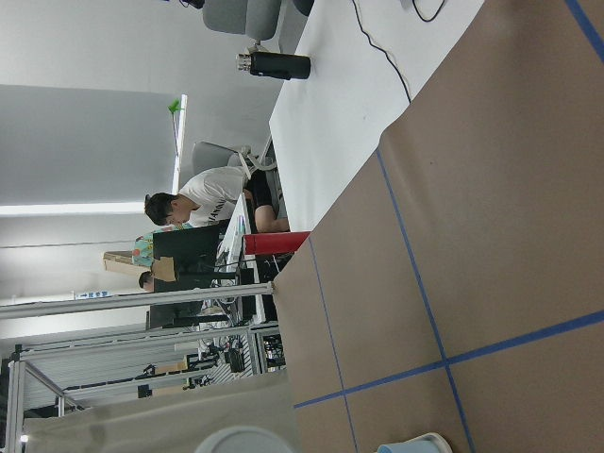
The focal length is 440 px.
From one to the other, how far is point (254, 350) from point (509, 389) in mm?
1544

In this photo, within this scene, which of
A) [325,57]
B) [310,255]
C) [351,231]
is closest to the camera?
[351,231]

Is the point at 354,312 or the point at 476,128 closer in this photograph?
the point at 476,128

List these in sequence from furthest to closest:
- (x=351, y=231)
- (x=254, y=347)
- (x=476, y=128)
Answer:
(x=254, y=347) → (x=351, y=231) → (x=476, y=128)

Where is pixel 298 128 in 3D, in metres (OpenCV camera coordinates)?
(-0.015, -0.327, 1.480)

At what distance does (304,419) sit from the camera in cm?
125.6

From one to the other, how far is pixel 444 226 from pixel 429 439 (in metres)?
0.34

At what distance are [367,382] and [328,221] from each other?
0.37 metres

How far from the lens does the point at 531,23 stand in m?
0.50

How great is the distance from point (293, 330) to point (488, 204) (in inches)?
33.67

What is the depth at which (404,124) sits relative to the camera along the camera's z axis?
733mm

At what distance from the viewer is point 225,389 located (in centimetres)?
182.6

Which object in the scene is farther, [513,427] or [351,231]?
[351,231]

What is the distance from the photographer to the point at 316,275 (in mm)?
1125

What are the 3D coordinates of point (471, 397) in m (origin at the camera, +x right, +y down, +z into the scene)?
(0.238, 0.245, 0.618)

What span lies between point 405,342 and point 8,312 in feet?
3.58

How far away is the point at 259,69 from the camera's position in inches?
51.74

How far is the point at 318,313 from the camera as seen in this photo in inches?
44.20

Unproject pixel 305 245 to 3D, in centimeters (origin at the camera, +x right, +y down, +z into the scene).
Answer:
(0.6, 5.7, 119.3)

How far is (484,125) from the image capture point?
1.875ft

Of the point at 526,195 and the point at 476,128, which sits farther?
the point at 476,128

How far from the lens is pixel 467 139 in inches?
23.70

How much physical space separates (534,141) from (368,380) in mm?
588
